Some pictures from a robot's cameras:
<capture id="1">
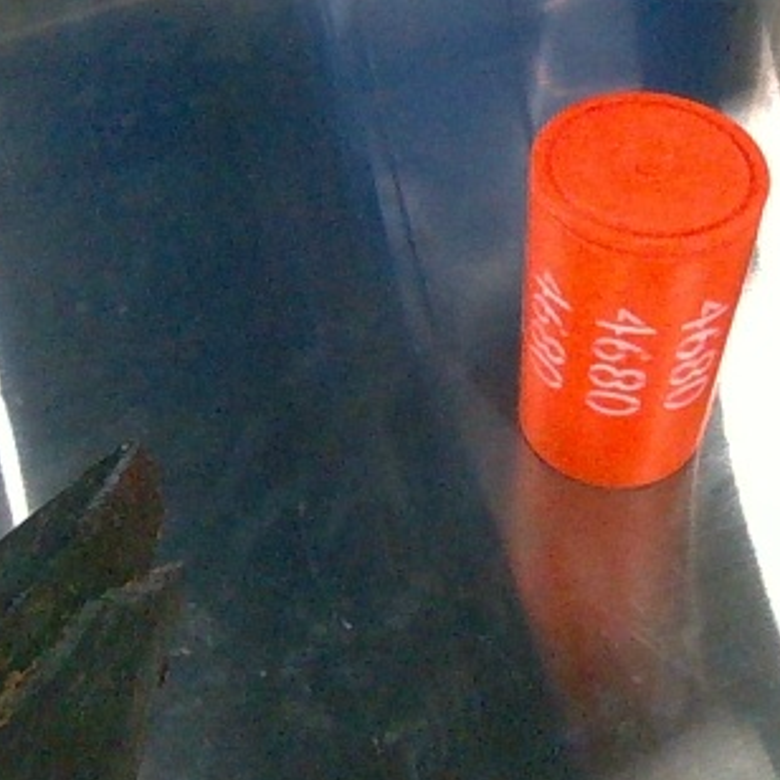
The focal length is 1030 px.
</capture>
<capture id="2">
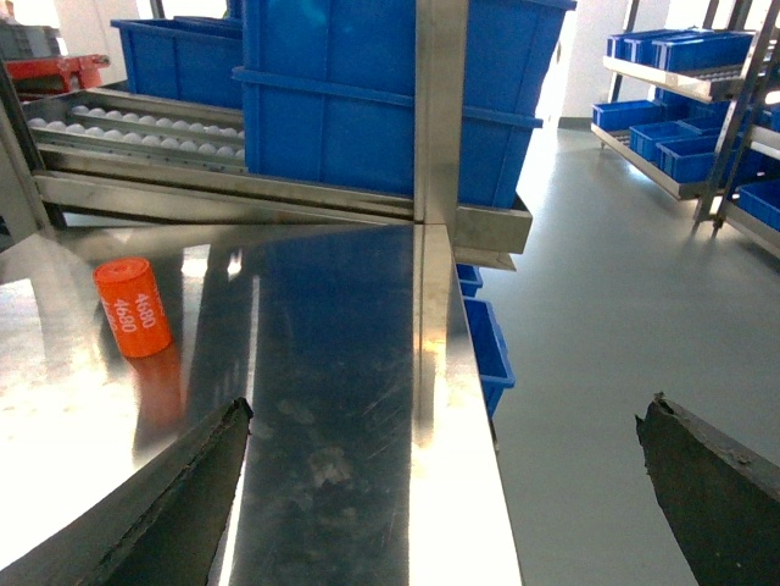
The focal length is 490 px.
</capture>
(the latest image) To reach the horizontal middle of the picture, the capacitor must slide right.
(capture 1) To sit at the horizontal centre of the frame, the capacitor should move left.
